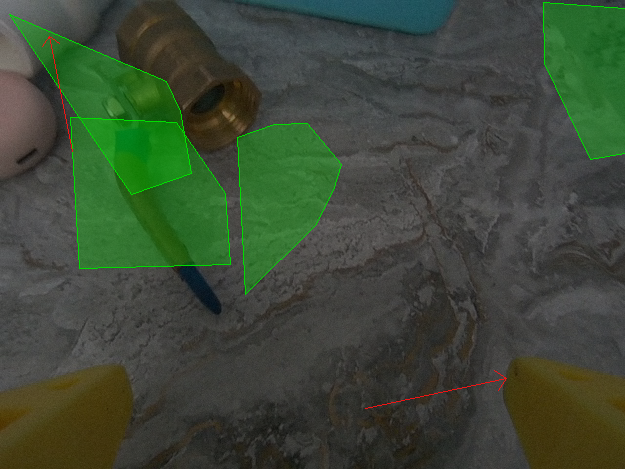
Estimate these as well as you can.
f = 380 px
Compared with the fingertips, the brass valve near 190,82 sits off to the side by 47 mm to the left.
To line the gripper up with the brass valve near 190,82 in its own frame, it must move 63 mm up.
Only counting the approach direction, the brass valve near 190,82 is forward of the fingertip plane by 84 mm.
